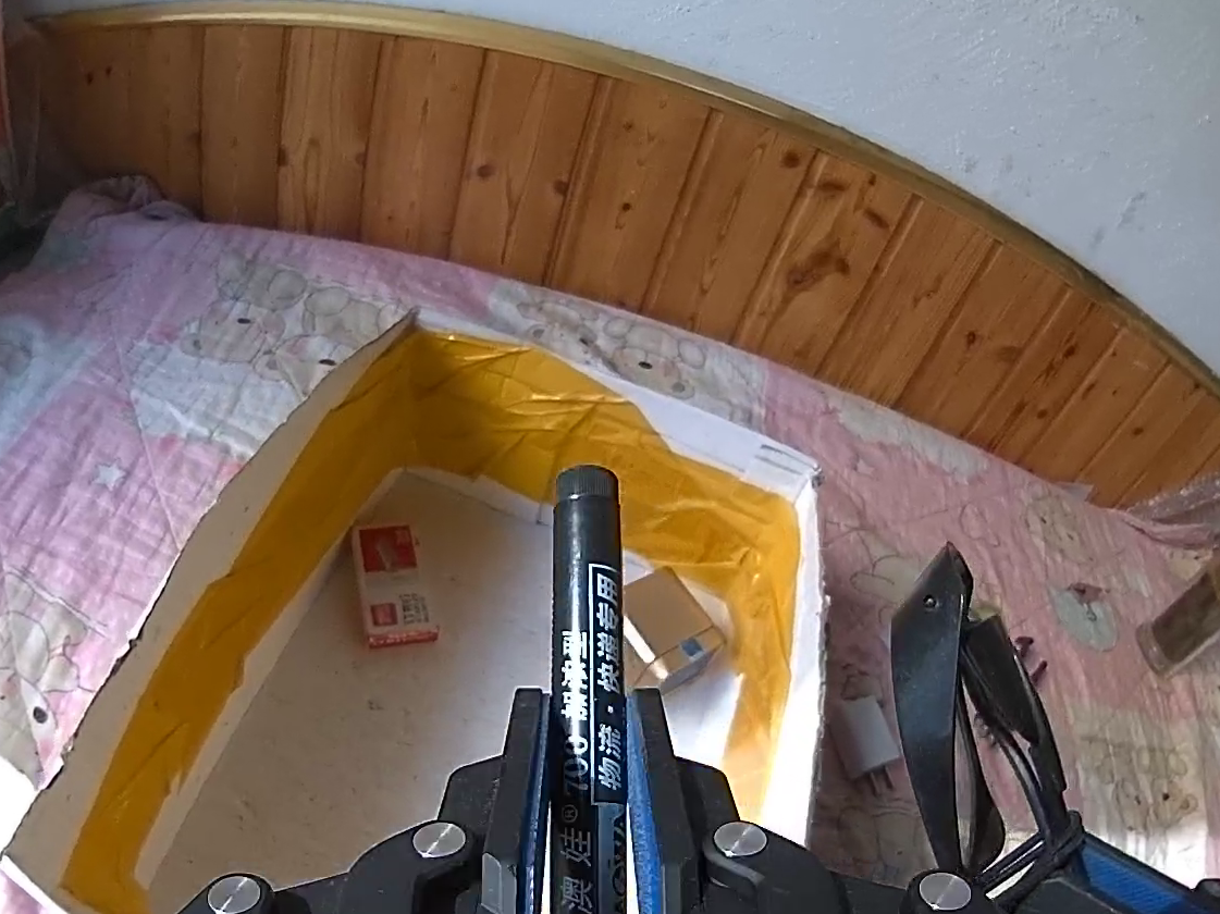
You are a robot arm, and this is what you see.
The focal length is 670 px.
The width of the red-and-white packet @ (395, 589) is 3.4 cm.
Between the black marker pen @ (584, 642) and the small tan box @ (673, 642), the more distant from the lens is the small tan box.
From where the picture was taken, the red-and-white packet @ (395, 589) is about 31.9 cm away.
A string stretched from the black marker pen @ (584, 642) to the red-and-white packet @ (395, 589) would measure 21.9 cm.
